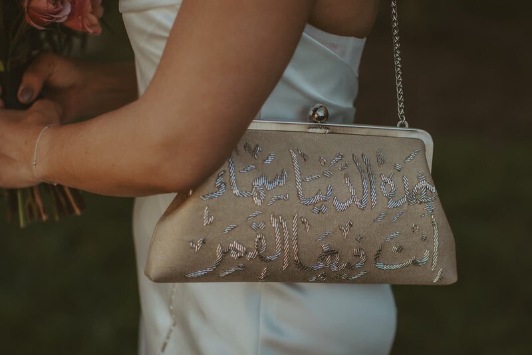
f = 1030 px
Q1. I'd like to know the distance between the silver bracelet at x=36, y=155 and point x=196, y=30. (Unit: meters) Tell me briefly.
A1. Around 0.250m.

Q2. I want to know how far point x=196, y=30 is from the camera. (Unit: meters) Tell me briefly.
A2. About 0.877m from the camera.

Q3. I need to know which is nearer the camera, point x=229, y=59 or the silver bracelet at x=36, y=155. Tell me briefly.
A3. Point x=229, y=59 is closest.

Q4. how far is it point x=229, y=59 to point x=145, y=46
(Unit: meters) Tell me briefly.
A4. Looks like 0.210m.

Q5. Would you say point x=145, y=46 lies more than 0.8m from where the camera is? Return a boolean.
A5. true

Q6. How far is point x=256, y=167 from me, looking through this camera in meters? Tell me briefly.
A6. It's about 0.975m away.

